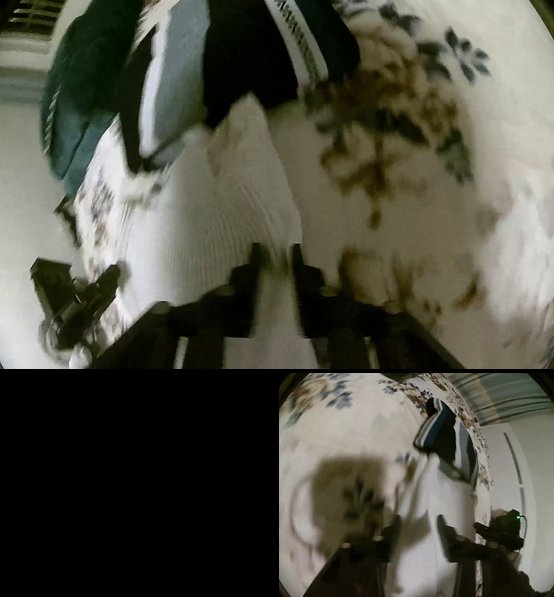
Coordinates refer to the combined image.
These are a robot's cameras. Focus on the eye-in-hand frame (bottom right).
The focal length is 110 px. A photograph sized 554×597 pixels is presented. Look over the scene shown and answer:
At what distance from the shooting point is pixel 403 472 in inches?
7.30

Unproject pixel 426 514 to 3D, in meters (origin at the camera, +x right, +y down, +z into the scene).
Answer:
(0.018, 0.052, 0.187)

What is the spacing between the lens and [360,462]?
137 mm

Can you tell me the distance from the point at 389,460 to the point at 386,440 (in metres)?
0.037

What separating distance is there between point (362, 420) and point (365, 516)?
147mm

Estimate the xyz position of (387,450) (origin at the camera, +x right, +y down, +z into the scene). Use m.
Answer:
(-0.048, -0.056, 0.168)

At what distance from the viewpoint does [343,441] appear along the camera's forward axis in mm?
118

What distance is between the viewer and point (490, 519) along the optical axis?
0.669 m

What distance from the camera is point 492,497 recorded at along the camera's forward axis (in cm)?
71.6

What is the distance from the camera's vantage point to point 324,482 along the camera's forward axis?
100mm

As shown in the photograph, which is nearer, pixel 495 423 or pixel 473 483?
pixel 473 483

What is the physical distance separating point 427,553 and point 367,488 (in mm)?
146

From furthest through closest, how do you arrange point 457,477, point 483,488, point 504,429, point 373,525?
point 504,429
point 483,488
point 457,477
point 373,525

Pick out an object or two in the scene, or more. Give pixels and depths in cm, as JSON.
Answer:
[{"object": "floral bedsheet", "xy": [345, 434], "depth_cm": 12.0}]

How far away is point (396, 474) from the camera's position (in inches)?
6.88

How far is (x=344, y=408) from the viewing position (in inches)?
4.59

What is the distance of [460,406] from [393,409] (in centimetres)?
64.3

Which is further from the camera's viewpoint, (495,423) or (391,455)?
(495,423)
